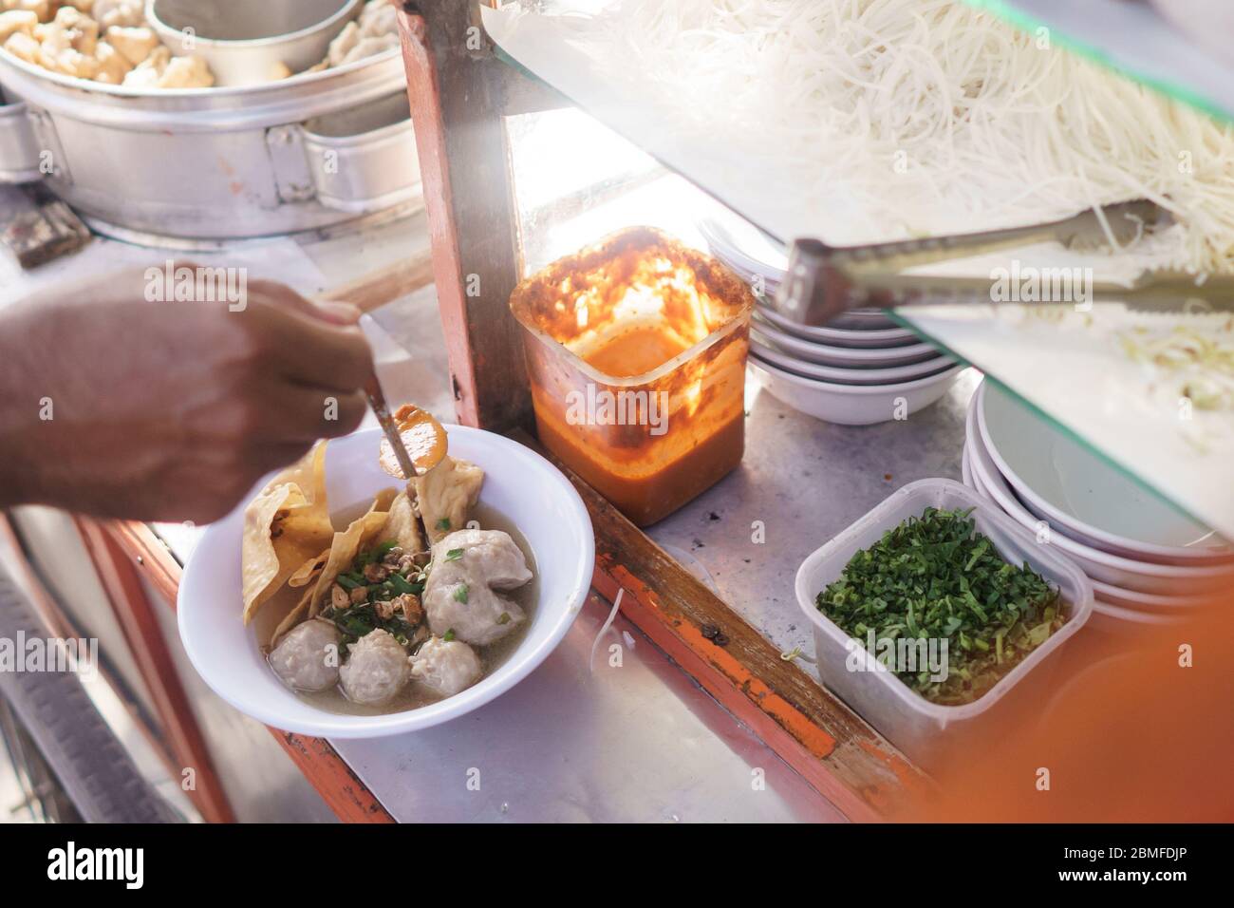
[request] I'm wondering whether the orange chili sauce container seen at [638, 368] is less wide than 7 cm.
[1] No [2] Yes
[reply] 1
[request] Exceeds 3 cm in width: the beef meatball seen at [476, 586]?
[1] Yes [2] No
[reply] 1
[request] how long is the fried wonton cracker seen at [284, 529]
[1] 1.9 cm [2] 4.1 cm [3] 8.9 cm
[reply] 3
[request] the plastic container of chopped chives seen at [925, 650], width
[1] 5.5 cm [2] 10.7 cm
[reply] 2
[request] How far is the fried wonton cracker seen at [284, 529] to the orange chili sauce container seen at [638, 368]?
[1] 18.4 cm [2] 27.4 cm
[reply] 1
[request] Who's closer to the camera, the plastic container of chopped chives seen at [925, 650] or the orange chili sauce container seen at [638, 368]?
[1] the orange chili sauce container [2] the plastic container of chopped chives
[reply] 2
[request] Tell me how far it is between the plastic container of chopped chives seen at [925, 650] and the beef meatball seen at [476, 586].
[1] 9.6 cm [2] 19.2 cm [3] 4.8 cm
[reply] 2
